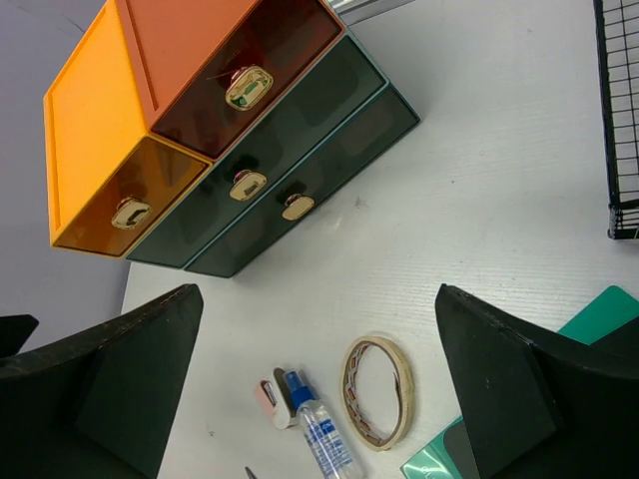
- After releasing the brass knob near (250, 182), which way in the camera image should the wrist move to get to the tape roll, right or left?
A: left B: right
- B
- Starting at the tape roll in the picture, which direction, right or left, leads horizontally to the gold knob near (252, 82)?
A: right B: left
- B
- If each had a box made to fit it snugly and you swapped their boxes, which would not fit in its new box, the tape roll or the brass knob near (250, 182)?
A: the brass knob B: the tape roll
- B
- If a sorter got both items wrong, which would it have put in the 'large' bin: the tape roll or the gold knob near (252, 82)?
A: the tape roll B: the gold knob
- B
